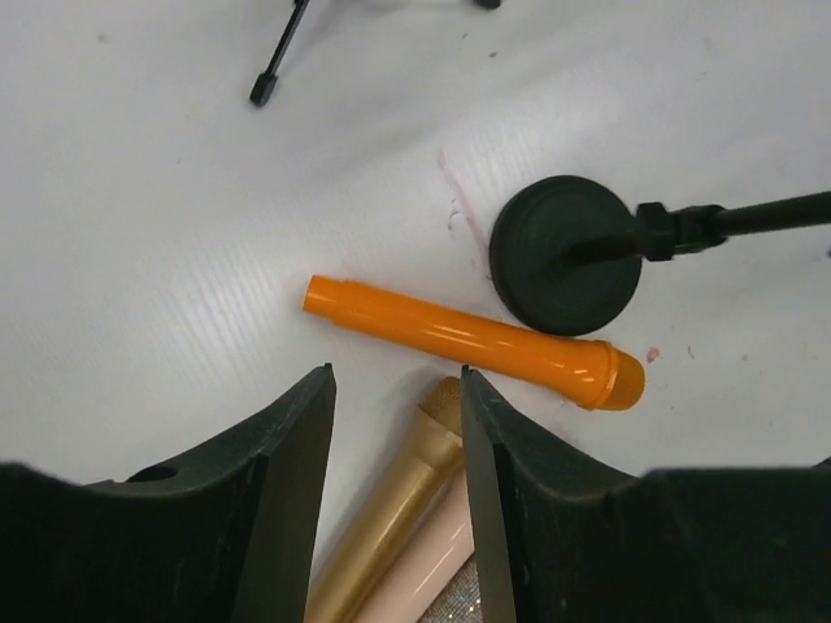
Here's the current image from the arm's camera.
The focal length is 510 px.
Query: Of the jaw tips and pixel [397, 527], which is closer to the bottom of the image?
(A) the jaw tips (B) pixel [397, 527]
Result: (B)
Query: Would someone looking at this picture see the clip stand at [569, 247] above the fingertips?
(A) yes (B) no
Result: (A)
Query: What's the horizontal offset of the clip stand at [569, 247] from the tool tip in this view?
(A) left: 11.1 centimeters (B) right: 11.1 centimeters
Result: (B)
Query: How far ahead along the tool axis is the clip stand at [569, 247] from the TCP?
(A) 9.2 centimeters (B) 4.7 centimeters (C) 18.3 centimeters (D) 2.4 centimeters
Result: (C)
